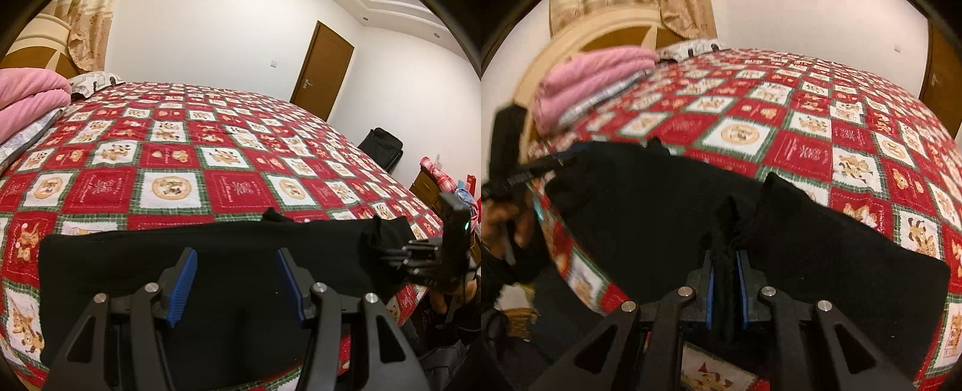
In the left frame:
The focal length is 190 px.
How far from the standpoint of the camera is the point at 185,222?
0.192m

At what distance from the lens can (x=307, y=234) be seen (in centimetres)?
20.2

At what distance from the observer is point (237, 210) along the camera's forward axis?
228mm

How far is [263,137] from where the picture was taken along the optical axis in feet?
1.643

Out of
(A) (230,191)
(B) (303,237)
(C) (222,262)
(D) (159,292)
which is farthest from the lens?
(A) (230,191)

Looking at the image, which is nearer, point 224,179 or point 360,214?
point 224,179

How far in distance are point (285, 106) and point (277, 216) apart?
50.92 inches

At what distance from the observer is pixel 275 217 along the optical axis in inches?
7.98

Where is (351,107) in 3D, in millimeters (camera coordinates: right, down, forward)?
(1897, -1579, 2236)

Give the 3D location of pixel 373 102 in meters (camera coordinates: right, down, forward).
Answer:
(2.071, -1.532, 1.833)

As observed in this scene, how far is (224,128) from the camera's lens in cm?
45.8

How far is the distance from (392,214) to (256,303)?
437 mm

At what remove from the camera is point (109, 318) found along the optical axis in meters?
0.051

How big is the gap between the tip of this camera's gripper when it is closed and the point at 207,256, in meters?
0.034

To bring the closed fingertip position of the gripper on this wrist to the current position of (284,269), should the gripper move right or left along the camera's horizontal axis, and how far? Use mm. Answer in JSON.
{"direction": "right", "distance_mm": 28}

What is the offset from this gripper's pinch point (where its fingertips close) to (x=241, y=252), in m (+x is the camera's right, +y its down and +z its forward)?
(0.006, 0.008, 0.034)

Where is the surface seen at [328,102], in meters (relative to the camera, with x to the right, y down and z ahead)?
(1.578, -1.720, 2.475)

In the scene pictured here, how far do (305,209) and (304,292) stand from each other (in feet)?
0.714

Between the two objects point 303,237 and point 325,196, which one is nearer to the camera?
point 303,237

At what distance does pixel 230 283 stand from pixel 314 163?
1.381 feet

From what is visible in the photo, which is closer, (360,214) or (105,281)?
(105,281)

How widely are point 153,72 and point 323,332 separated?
93.52 inches

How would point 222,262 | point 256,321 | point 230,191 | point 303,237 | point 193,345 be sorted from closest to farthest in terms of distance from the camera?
1. point 193,345
2. point 256,321
3. point 222,262
4. point 303,237
5. point 230,191

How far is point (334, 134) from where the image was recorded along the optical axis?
36.97 inches

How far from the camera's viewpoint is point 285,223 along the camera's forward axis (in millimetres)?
200

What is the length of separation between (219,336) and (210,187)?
18.4 centimetres

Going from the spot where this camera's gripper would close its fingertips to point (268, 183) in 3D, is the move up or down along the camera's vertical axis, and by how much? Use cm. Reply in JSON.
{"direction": "up", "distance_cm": 7.1}
